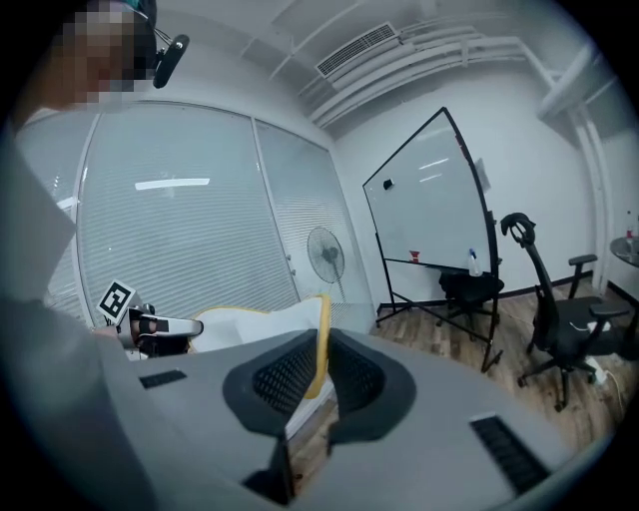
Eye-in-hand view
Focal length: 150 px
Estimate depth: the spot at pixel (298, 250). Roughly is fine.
4 ft.
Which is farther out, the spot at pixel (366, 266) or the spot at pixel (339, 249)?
The spot at pixel (366, 266).
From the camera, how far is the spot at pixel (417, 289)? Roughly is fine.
6 ft.
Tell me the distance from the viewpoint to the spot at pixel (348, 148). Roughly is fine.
6 ft.
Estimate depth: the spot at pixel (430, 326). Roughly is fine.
4 ft.
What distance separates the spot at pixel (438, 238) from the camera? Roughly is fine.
3 ft.
